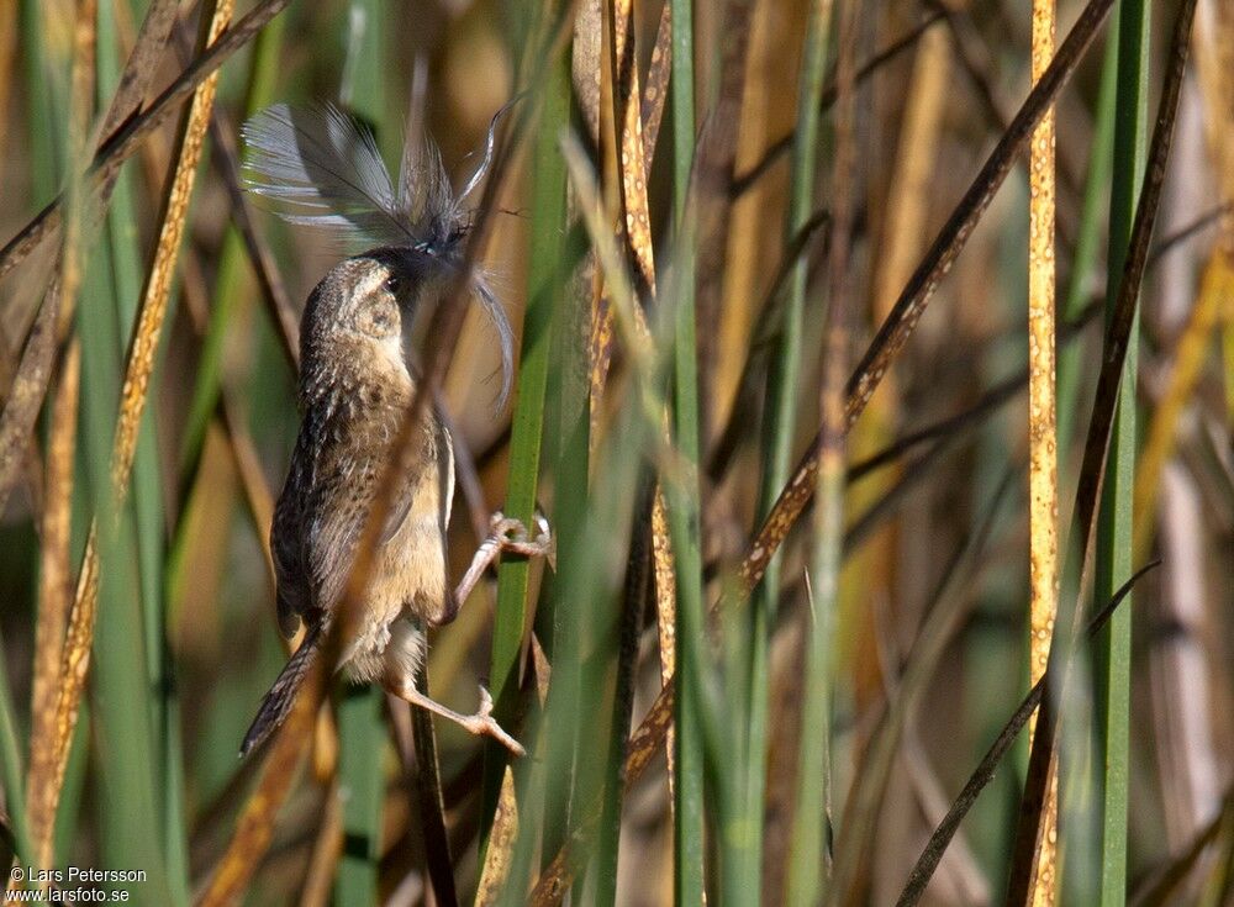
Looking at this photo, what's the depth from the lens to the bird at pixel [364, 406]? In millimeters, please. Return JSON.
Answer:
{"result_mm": 464}
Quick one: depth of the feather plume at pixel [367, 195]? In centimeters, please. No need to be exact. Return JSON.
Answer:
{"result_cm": 43}
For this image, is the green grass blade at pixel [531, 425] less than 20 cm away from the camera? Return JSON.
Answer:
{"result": false}
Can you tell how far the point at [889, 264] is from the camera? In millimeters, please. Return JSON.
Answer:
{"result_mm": 515}
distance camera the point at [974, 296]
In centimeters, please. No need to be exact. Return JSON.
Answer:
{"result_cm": 61}
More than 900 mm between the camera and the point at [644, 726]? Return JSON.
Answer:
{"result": false}
